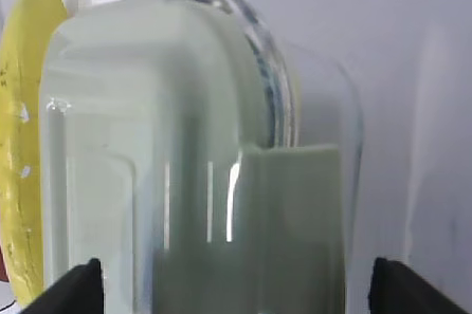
For alignment with the banana @ x=37, y=13, the direction of travel is left.
The fingertips would draw even with the banana @ x=37, y=13 after a forward move of 16 cm.
To point straight at the banana @ x=37, y=13, the robot's hand shifts in its camera picture up.
